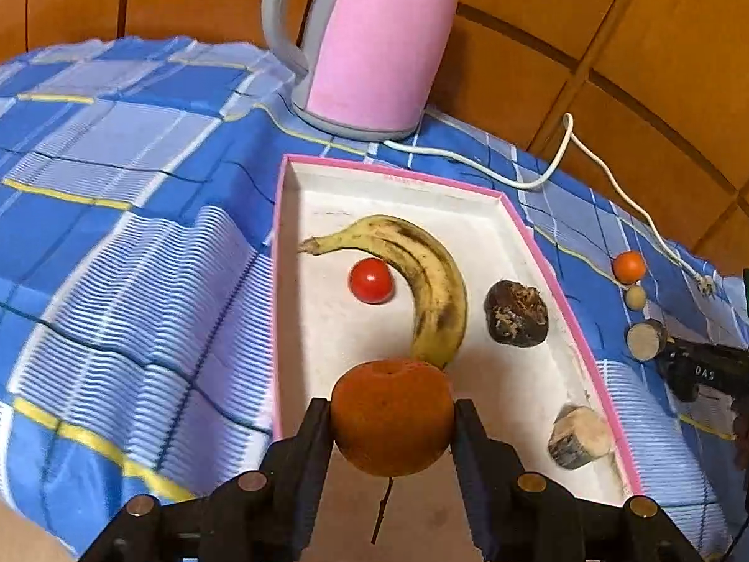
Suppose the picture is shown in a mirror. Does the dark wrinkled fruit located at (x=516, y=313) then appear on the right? no
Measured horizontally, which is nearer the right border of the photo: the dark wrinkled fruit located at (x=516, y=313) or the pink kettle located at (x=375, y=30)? the dark wrinkled fruit
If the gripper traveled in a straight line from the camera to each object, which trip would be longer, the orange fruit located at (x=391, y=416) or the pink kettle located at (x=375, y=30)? the pink kettle
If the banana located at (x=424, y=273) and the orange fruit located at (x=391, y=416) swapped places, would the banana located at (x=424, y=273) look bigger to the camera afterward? yes
